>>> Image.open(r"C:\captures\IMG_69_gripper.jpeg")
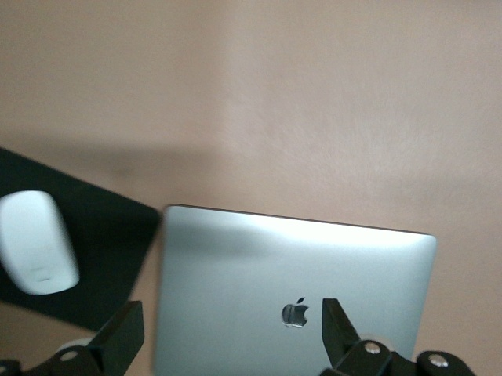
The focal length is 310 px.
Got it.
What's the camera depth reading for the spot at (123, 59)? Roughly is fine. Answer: 12 inches
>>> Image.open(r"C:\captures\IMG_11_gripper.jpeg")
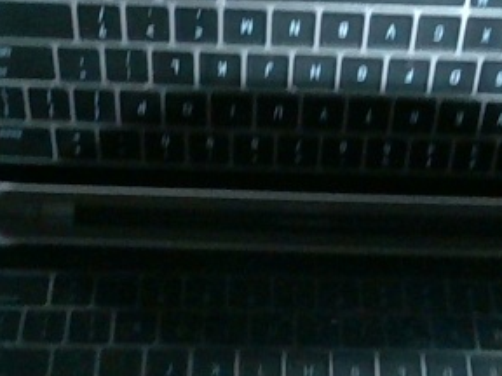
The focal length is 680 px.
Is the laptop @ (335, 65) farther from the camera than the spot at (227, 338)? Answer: yes
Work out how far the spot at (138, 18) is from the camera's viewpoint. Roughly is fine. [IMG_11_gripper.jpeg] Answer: 10 inches
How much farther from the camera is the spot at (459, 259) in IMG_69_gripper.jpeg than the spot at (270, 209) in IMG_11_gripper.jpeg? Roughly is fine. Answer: 2 inches
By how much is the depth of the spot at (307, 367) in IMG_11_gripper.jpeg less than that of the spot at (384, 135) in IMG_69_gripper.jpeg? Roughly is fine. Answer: 5 inches
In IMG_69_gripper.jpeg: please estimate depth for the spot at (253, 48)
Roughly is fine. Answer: 12 inches
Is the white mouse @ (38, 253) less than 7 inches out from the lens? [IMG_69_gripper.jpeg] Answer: no
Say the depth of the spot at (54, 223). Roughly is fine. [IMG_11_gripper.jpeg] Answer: 12 inches
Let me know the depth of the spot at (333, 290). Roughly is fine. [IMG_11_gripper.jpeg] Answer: 10 inches
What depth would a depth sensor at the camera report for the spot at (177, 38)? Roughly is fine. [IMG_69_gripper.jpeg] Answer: 12 inches
